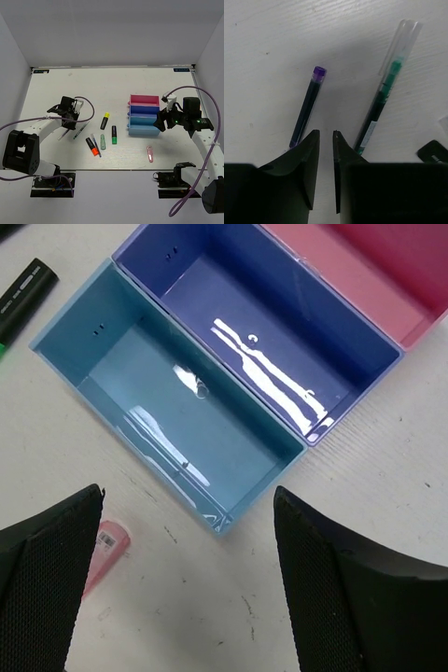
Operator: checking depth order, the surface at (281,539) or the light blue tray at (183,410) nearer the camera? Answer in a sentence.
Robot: Weighing the surface at (281,539) against the light blue tray at (183,410) for camera distance, the nearer is the surface at (281,539).
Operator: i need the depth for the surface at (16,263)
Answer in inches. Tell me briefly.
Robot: The depth of the surface at (16,263) is 11.8 inches.
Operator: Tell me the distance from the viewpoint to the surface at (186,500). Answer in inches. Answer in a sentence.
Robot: The distance from the camera to the surface at (186,500) is 8.6 inches.
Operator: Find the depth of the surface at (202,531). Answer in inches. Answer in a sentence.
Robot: The surface at (202,531) appears at a camera distance of 11.2 inches.
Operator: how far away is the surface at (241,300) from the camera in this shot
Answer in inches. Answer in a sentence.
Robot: The camera's distance to the surface at (241,300) comes out to 11.2 inches.
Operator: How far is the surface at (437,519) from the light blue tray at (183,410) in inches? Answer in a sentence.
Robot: The actual distance between the surface at (437,519) and the light blue tray at (183,410) is close to 8.1 inches.
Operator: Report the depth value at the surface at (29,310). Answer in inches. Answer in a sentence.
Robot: From the lens, the surface at (29,310) is about 11.4 inches away.
